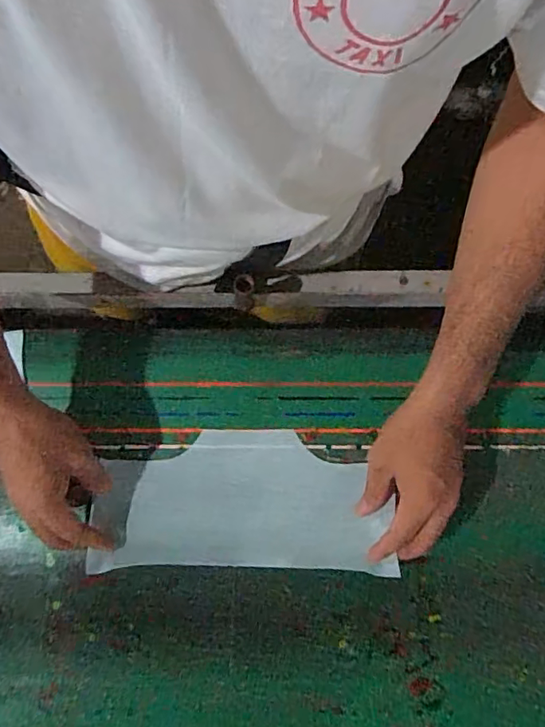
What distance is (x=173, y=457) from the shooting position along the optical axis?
0.527m

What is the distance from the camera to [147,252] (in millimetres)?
463

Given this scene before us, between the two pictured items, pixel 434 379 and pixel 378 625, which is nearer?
pixel 434 379

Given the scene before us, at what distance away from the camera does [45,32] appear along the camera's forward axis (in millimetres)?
230

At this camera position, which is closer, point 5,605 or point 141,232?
point 141,232

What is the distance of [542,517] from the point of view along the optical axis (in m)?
0.523

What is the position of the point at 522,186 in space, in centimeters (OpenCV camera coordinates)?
(18.4, -13.1, 39.2)

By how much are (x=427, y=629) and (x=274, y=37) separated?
0.500m

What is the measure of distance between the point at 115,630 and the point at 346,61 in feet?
1.662

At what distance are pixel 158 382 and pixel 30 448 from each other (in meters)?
0.156

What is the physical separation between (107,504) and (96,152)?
1.059 feet

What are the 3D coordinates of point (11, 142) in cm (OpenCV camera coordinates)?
(-16.2, -13.7, 33.0)

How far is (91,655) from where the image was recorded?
49.9cm

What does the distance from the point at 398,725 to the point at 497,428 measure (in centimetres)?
29.2

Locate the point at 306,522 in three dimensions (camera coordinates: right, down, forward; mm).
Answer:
(33, 153, 513)

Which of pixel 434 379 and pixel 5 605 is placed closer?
pixel 434 379

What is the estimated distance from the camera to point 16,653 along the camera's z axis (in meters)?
0.498

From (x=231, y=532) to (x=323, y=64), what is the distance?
41.1 centimetres

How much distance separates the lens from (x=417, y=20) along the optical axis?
0.745ft

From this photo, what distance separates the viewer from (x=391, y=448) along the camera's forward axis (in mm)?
461

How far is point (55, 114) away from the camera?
28.6 centimetres
